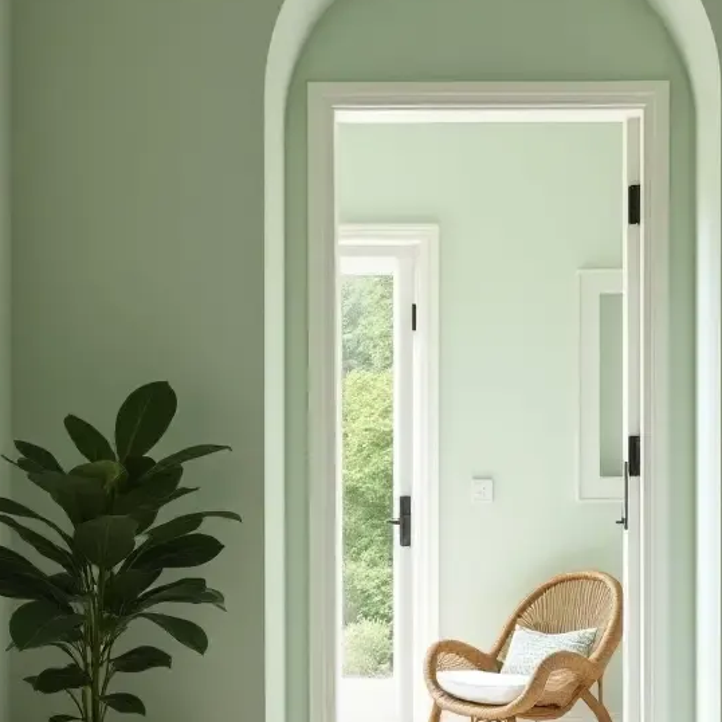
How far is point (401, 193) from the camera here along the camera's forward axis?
6.19 m

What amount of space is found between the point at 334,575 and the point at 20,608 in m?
1.04

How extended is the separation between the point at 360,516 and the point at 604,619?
3.78 feet

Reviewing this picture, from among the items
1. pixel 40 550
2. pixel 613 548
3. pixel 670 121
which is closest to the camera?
pixel 40 550

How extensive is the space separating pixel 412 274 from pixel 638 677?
248 centimetres

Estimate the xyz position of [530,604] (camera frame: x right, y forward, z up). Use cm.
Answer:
(66, 581, -95)

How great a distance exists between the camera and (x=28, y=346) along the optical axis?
12.6 ft

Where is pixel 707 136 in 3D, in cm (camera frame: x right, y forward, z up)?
(89, 389, 58)

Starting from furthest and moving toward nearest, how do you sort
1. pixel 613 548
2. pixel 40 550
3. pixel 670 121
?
pixel 613 548 > pixel 670 121 > pixel 40 550

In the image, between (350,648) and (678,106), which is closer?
(678,106)

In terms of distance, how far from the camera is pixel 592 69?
4082 mm

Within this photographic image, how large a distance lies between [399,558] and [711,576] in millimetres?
2518

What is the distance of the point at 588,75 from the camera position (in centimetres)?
408

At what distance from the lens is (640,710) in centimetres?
411

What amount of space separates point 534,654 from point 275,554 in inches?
76.9

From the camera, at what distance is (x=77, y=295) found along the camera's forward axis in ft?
12.5

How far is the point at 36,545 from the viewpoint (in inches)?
132

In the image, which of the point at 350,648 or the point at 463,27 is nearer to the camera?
the point at 463,27

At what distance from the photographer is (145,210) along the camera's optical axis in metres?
3.82

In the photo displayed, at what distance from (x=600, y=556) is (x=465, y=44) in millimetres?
2609

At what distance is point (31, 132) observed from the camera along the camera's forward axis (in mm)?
3858

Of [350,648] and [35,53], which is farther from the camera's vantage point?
[350,648]

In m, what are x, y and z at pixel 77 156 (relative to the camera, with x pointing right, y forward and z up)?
(-0.70, 3.85, 0.50)
